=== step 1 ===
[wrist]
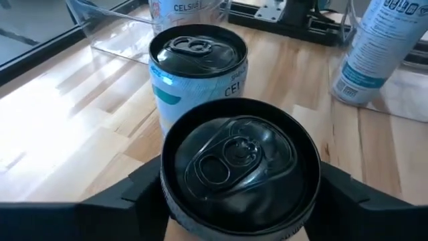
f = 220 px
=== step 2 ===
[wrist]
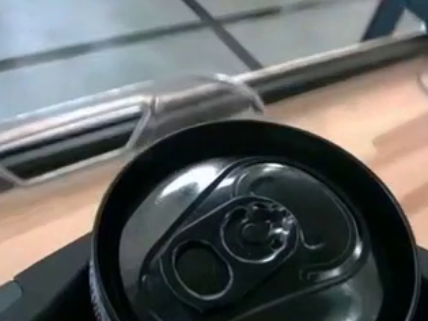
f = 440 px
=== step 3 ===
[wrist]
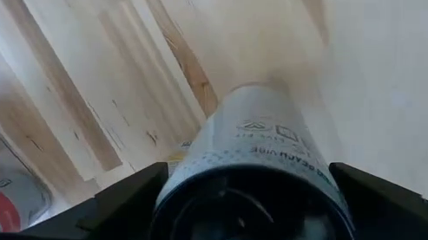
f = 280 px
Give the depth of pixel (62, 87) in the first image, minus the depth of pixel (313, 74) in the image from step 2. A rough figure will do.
-3 inches
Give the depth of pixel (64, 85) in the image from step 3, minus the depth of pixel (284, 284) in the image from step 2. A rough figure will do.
6 inches
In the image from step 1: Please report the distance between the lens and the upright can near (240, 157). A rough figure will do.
3 inches
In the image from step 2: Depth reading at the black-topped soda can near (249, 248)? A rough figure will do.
3 inches
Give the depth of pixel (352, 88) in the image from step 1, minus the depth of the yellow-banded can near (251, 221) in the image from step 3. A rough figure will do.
9 inches
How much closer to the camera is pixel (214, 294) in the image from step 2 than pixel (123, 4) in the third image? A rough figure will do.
6 inches
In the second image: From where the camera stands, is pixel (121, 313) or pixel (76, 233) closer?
pixel (121, 313)
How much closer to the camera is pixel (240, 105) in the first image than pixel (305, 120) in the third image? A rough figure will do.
5 inches
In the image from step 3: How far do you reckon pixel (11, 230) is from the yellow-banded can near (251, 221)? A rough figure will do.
10 inches
